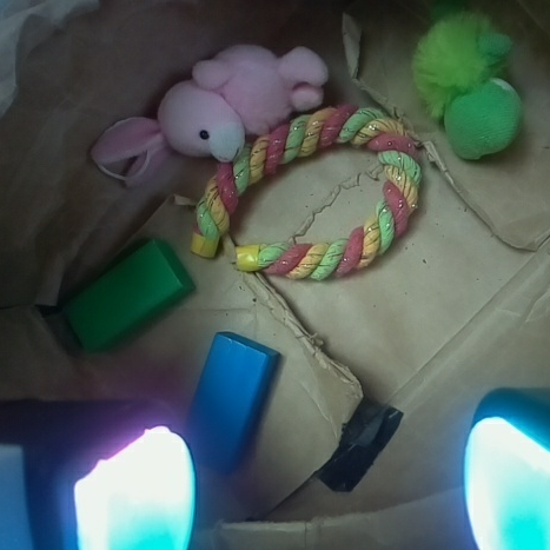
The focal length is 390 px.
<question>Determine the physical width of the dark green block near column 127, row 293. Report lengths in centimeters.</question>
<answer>The dark green block near column 127, row 293: about 3.6 centimeters.</answer>
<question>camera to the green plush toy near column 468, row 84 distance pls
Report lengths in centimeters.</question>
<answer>Maybe 18.2 centimeters.</answer>
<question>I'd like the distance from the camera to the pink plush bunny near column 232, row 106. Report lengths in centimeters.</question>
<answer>19.4 centimeters or so.</answer>
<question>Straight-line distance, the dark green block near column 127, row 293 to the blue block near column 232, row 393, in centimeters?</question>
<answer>I'd say 8.1 centimeters.</answer>
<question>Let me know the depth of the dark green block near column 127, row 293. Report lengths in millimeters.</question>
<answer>Depth: 213 millimeters.</answer>
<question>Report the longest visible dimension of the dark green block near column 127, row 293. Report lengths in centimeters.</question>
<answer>I'd guess 7.1 centimeters.</answer>
